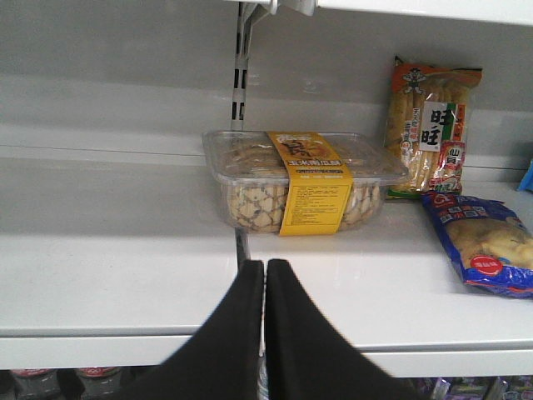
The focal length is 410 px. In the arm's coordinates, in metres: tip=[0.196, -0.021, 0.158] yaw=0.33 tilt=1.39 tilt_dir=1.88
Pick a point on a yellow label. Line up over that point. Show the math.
Yellow label: at (321, 178)
Going straight down, the gripper lands: below the picture
Offset right in the picture ≈ 0.078 m
Offset up in the picture ≈ 0.314 m
Picture right, in the arm's axes = (cos(yaw), sin(yaw)) = (cos(0.33), sin(0.33)) = (0.946, 0.324)
Picture up, in the arm's axes = (-sin(yaw), cos(yaw)) = (-0.324, 0.946)
Move = offset right · picture right + offset up · picture up = 0.078 · (0.946, 0.324) + 0.314 · (-0.324, 0.946) = (-0.028, 0.322) m
New position = tip + move = (0.196, -0.021) + (-0.028, 0.322) = (0.168, 0.301) m
Distance to move = √((-0.028)² + 0.322²) = 0.323 m
Lined up before moving (within 0.02 m)? 0.323 ≥ 0.02, so no
